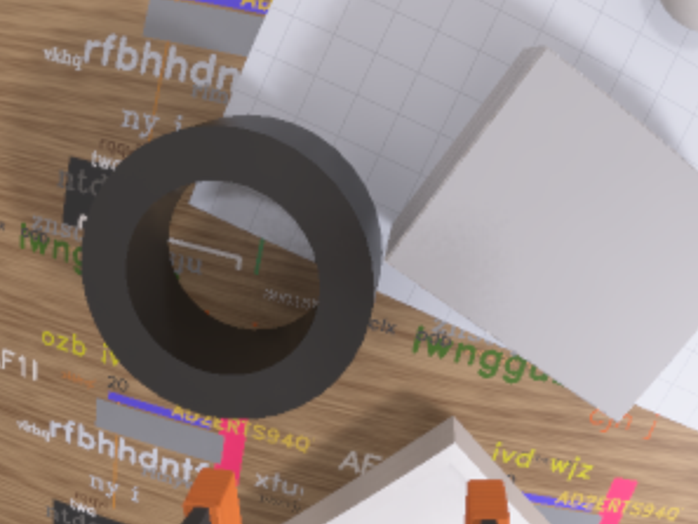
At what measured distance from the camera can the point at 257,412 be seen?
271 millimetres

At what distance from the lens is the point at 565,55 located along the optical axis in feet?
0.868

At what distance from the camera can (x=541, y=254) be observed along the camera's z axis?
23.3 centimetres

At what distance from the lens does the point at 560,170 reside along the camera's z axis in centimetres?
22.4

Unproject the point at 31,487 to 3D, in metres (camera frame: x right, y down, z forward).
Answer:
(-0.183, 0.128, 0.358)

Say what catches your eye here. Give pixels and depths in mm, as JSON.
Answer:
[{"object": "box", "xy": [574, 233], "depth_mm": 230}]

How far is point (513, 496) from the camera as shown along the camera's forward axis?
308 mm

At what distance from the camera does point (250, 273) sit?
1.004 ft

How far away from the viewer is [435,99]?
0.276 meters

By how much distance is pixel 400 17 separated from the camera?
0.268 meters

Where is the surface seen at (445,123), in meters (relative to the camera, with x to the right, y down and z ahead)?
(0.039, -0.056, 0.278)
